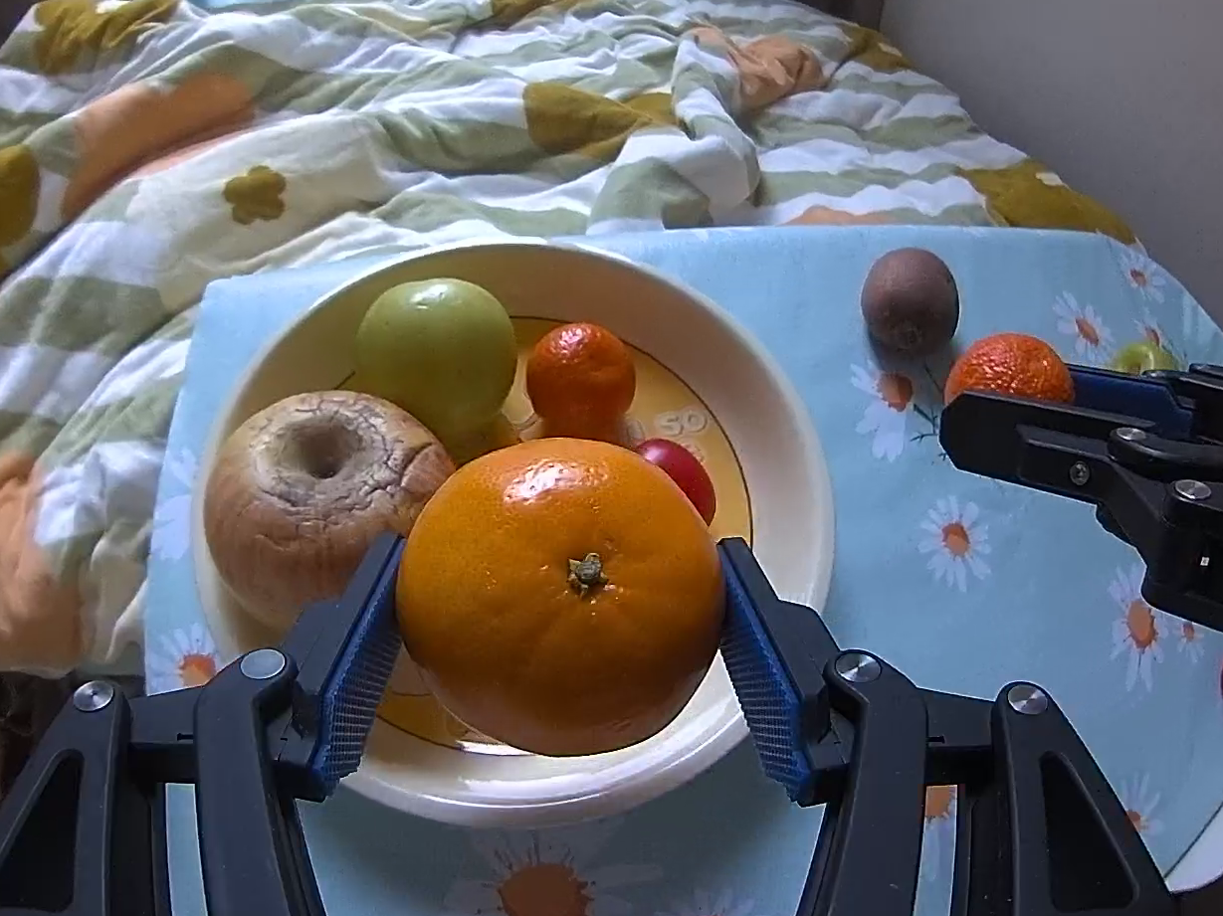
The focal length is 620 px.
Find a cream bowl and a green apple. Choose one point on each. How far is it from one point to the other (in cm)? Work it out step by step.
Cream bowl: pixel (786, 399), depth ≈ 19.9 cm
Green apple: pixel (436, 352), depth ≈ 18.5 cm
Difference in the image plane ≈ 11.6 cm
Depth difference = 19.9 - 18.5 = 1.4 cm
Distance = √(difference in the image plane² + depth difference²) = √(11.6² + 1.4²) = 11.7 cm
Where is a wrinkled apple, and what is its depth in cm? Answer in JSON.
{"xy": [310, 492], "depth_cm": 13.7}
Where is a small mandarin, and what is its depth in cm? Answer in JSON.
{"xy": [577, 378], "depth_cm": 19.7}
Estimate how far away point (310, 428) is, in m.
0.152
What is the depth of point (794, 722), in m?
0.069
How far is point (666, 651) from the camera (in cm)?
8.7
